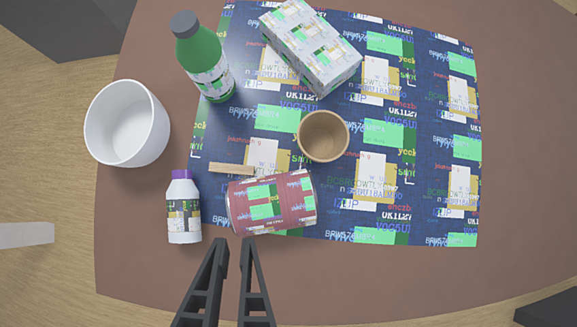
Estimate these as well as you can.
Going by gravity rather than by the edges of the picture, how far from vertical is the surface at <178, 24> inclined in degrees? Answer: Approx. 90 deg.
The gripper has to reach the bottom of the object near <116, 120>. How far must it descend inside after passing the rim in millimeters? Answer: Approx. 70 millimetres.
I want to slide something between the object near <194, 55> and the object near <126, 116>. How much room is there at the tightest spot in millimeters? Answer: Approx. 60 millimetres.
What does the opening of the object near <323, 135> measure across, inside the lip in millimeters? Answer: Approx. 63 millimetres.
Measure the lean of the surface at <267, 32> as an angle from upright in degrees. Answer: Approx. 0 deg.
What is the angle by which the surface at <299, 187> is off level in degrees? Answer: Approx. 21 deg.
